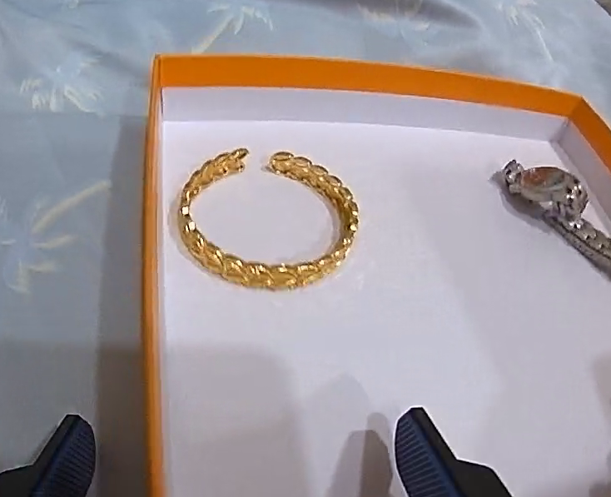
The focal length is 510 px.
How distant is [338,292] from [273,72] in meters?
0.093

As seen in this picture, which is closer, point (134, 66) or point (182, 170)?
point (182, 170)

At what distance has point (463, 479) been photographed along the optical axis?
8.6 centimetres

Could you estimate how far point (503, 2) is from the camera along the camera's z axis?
25.3 cm

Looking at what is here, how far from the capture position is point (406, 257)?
0.566 ft

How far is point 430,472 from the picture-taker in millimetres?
94

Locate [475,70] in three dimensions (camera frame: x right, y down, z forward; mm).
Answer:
(88, -90, 239)

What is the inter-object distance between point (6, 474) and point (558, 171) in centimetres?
22.2

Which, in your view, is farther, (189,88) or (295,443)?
(189,88)

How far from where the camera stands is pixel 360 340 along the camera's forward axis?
0.148 meters

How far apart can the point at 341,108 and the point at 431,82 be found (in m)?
0.042

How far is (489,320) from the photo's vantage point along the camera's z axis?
0.162 meters

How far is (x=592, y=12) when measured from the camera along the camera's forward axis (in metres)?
0.268

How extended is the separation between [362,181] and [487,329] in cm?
7.2

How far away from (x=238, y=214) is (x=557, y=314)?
0.120m

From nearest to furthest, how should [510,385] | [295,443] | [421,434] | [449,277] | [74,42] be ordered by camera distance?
1. [421,434]
2. [295,443]
3. [510,385]
4. [449,277]
5. [74,42]

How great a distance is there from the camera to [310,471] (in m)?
0.120

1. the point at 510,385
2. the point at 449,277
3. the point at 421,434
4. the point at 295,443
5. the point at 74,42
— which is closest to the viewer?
the point at 421,434

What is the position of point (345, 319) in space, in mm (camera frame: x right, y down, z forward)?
(12, 21, 152)

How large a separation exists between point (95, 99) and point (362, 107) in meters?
0.116

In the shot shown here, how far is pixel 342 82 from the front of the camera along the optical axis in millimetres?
202

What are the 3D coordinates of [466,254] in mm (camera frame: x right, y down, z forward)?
(59, 2, 180)

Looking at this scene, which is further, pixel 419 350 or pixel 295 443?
pixel 419 350
